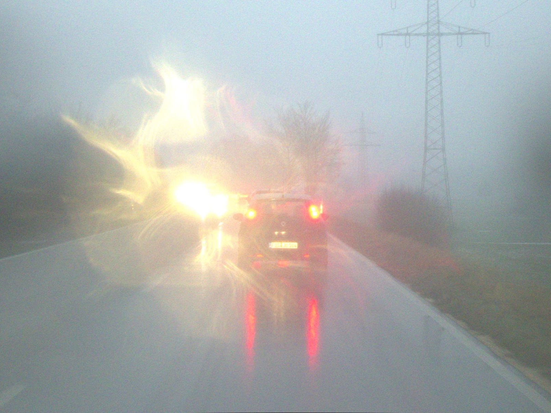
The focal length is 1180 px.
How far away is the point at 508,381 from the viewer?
982 cm

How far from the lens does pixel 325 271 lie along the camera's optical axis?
2067cm

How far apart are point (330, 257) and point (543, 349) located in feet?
32.5

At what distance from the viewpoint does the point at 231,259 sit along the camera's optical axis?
20857 millimetres

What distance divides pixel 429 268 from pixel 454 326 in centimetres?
803

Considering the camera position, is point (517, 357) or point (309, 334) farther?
point (309, 334)

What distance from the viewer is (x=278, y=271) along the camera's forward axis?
20.8 meters

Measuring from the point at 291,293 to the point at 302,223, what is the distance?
47.9 inches

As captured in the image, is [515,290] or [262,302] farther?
[262,302]

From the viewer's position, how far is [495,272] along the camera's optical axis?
17477 mm

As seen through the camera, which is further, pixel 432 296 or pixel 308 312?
pixel 308 312

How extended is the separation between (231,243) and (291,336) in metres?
1.96

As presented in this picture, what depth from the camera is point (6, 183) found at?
45.0m

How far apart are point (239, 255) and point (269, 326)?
135cm

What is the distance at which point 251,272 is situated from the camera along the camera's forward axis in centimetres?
2081

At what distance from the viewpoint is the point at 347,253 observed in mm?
20719

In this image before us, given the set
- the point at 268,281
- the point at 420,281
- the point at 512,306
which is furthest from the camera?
the point at 268,281

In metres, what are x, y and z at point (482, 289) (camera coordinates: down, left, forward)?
(1.19, -2.98, 16.92)

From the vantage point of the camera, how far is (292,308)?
814 inches

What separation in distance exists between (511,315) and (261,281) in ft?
25.7

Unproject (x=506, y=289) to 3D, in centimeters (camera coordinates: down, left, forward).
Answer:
(108, -301, 1535)

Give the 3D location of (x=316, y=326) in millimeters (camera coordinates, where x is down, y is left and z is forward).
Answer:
(2091, -722, 20667)

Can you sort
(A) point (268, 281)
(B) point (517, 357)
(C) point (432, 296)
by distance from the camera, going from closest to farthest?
(B) point (517, 357), (C) point (432, 296), (A) point (268, 281)
